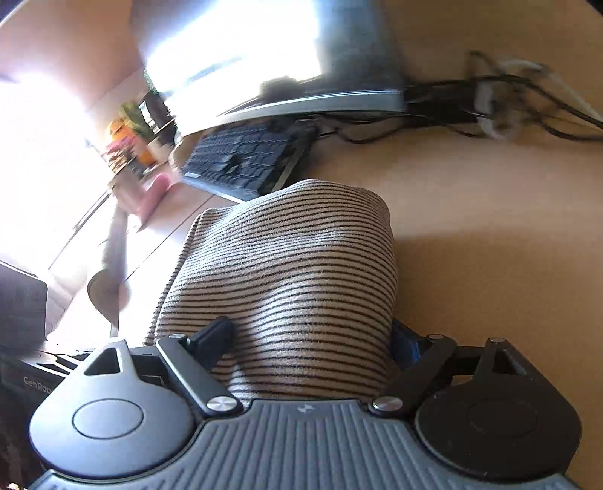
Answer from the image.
1. In the actual world, point <390, 195> is how far from the black keyboard located at <241, 162>? Report lengths in cm. A rough figure will do. Write numbers in words. If something is missing from the image, reply "can't see it".
twenty-four centimetres
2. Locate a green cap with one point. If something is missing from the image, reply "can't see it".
can't see it
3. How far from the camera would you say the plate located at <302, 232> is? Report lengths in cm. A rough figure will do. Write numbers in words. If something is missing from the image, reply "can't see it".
can't see it
4. How long would a straight line from point <385, 160> to point <483, 66> be? Report lengths in cm. A rough figure will do. Write numbers in words.
eighteen centimetres
